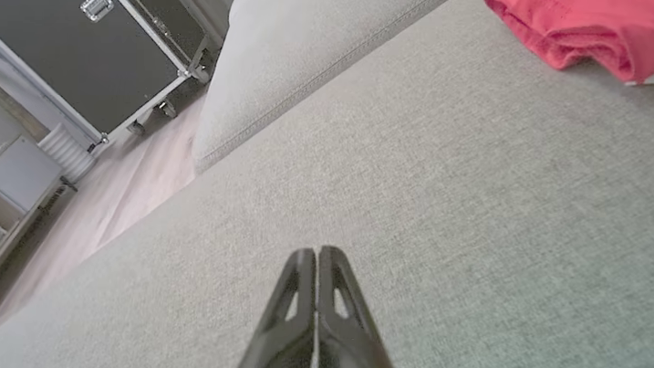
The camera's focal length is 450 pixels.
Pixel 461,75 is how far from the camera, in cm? 28.1 centimeters
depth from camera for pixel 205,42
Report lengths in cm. 325.2 centimeters
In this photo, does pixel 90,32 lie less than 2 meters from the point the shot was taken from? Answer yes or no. No
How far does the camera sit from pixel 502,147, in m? 0.213 meters
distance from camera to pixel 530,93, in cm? 23.0 centimeters
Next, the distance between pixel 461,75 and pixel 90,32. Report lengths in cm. 265.9 centimeters
